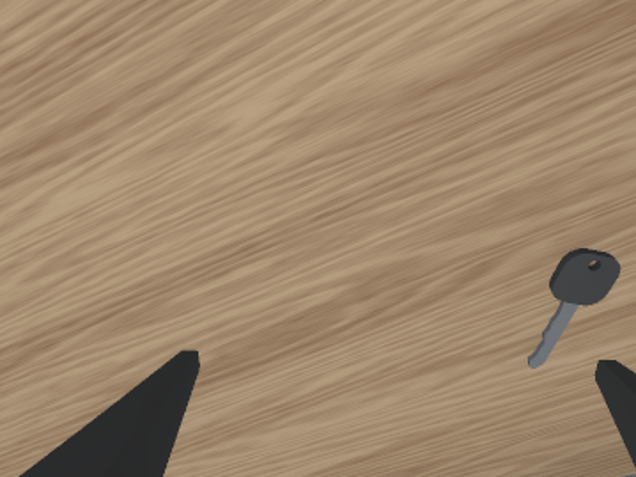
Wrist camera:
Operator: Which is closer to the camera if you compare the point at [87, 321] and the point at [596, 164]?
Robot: It looks like the point at [596, 164] is nearer.
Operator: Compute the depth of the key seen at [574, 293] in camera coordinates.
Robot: Estimated at 0.169 metres.
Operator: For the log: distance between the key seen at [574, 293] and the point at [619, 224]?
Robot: It's about 0.026 metres.
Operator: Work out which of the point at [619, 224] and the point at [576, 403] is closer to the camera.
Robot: The point at [619, 224] is in front.
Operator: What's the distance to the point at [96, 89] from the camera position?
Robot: 0.142 metres.
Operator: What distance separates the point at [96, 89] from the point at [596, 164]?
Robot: It comes to 0.139 metres.
